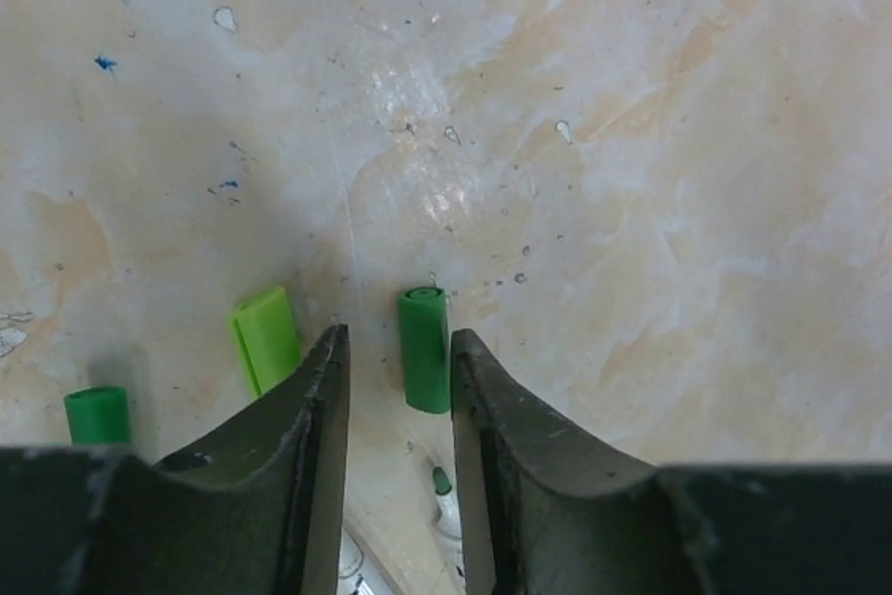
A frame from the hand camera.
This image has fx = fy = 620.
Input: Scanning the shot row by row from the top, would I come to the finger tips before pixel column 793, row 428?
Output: yes
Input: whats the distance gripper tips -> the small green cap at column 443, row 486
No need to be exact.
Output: 5cm
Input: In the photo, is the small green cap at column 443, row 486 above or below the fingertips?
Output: below
